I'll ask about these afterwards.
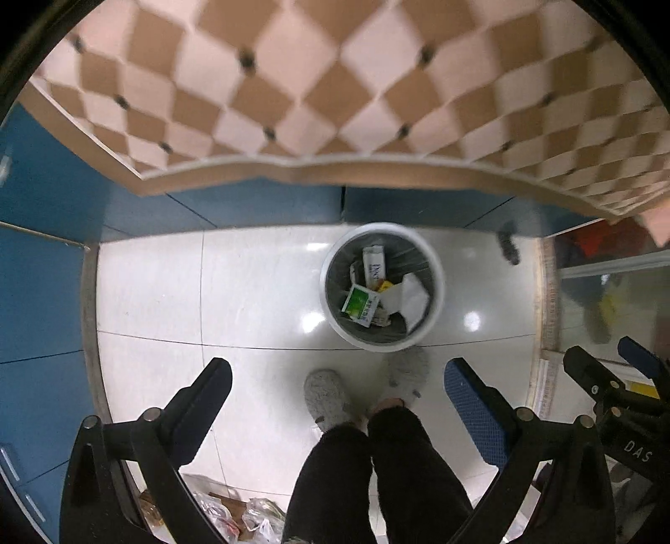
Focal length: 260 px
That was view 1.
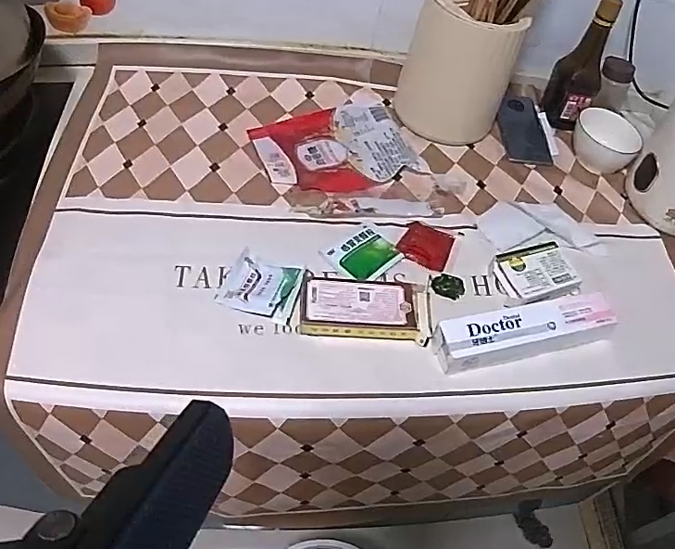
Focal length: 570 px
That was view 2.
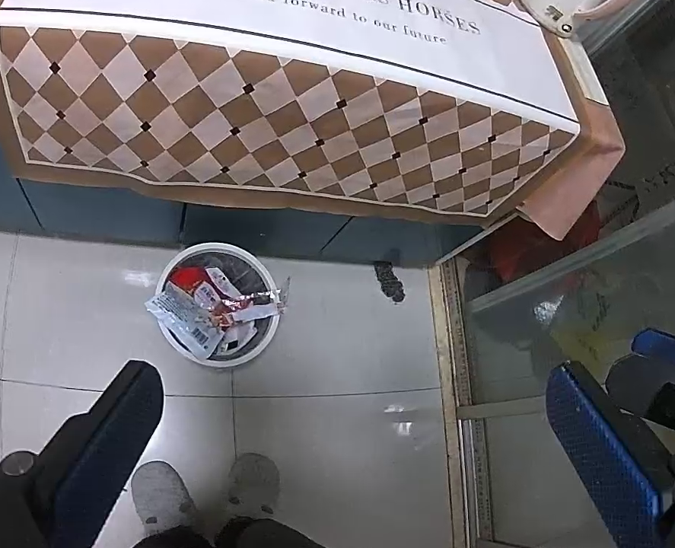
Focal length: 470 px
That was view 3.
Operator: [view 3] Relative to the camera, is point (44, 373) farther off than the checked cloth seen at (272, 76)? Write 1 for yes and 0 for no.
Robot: 1
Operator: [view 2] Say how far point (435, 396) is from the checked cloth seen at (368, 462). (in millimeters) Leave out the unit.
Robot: 117
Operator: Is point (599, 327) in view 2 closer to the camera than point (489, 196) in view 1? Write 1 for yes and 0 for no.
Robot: 0
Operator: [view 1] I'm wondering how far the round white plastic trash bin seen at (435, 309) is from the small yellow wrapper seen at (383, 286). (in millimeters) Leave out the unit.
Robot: 142
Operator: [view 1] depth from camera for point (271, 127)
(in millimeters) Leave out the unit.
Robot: 183
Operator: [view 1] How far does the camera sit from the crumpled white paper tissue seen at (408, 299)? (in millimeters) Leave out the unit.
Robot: 510
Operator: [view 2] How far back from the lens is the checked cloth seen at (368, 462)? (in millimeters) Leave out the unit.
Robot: 588
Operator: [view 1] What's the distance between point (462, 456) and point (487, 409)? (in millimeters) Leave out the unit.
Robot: 945
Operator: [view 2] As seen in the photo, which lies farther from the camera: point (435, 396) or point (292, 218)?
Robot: point (292, 218)
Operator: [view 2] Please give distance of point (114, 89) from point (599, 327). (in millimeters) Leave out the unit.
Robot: 725
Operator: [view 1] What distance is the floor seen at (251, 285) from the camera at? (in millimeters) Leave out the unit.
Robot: 713
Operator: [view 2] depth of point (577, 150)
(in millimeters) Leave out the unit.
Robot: 802
